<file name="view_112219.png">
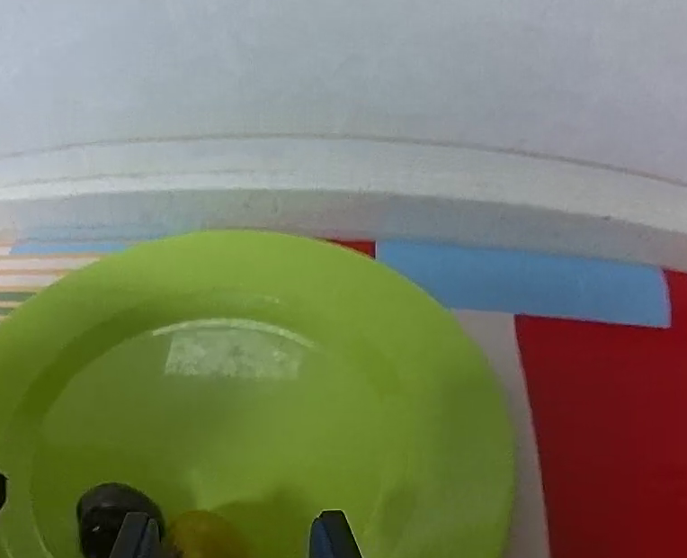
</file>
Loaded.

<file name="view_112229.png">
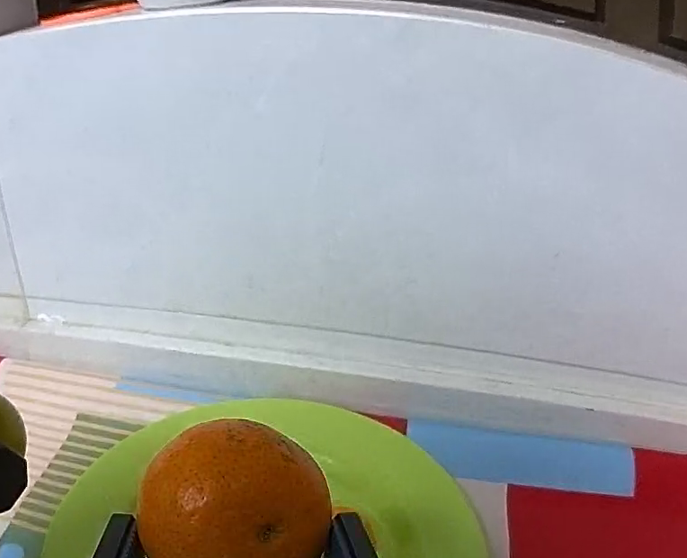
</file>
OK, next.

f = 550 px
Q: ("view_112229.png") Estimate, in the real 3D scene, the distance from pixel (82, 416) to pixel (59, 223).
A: 12.8 cm
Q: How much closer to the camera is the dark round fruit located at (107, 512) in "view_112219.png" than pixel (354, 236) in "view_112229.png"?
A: 16.6 cm
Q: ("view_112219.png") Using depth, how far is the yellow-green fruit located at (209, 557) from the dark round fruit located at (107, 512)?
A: 3.4 cm
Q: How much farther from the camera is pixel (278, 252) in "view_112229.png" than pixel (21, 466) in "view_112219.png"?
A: 14.3 cm
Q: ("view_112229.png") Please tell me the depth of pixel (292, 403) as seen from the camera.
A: 32.8 cm
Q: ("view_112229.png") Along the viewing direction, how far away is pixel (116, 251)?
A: 32.6 cm
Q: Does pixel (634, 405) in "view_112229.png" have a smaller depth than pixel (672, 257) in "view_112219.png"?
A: No
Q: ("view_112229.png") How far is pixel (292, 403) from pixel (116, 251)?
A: 14.5 cm
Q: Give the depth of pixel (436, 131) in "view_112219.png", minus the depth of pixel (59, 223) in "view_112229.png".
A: -6.8 cm
